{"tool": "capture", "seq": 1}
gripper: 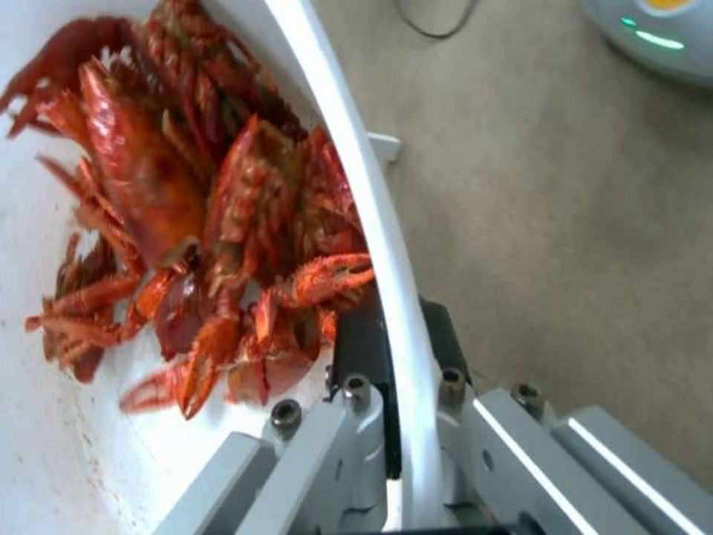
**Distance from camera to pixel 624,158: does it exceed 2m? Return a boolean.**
False

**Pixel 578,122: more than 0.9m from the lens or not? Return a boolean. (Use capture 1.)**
False

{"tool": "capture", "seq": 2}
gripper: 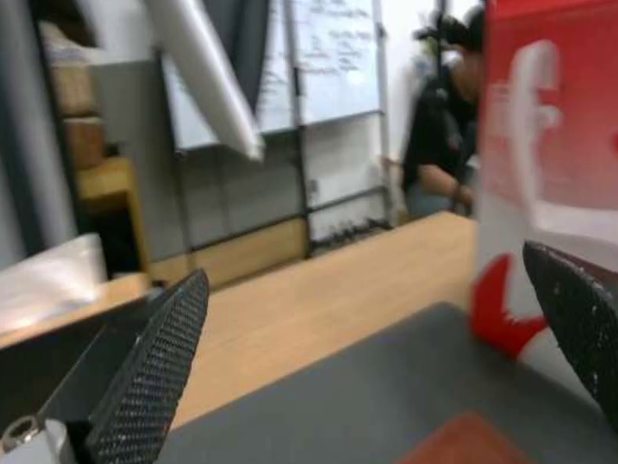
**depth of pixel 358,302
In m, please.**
~0.526m

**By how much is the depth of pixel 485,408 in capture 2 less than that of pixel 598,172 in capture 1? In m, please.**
0.368m

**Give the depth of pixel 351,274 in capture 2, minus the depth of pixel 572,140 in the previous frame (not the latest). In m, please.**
-0.130m

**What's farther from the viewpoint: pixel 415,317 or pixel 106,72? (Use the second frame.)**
Pixel 106,72

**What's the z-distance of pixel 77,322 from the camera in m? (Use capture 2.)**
~0.456m

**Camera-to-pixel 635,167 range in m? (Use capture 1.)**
~0.691m

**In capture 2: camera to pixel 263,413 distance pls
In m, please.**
~0.374m

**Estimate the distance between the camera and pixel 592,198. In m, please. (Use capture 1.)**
~0.709m

